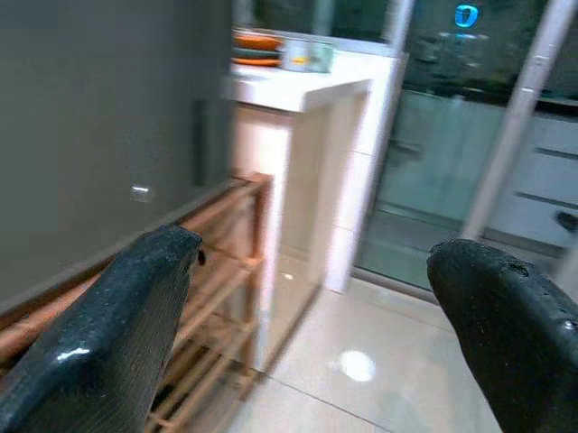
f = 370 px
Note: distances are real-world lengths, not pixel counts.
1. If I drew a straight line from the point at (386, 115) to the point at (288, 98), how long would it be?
0.598 m
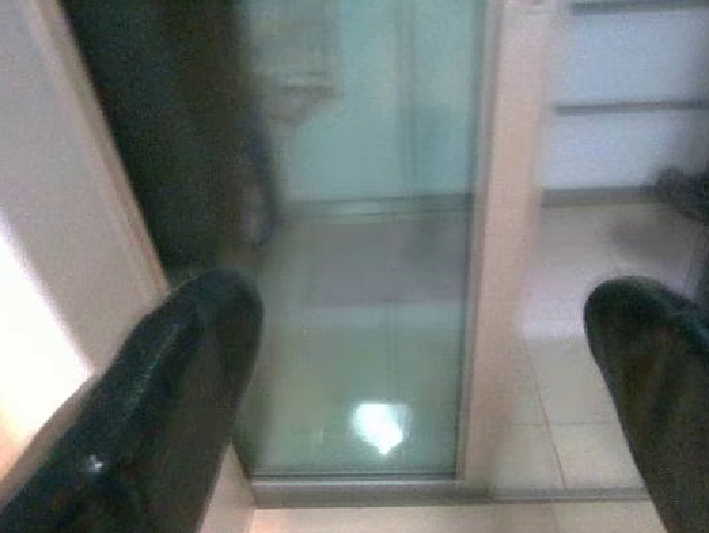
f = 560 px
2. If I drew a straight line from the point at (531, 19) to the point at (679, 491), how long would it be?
0.419 m
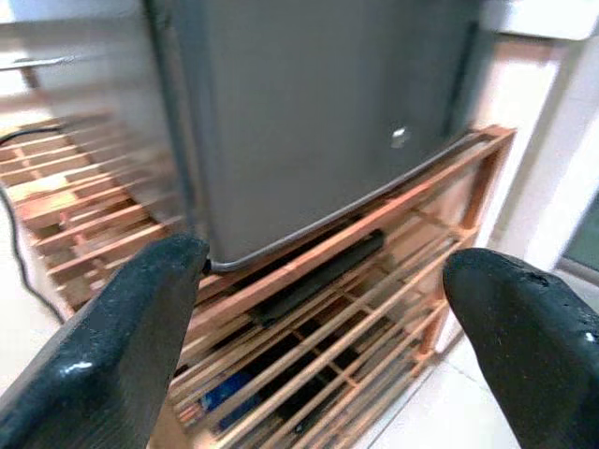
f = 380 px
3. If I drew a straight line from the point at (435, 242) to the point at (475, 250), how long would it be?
0.586 m
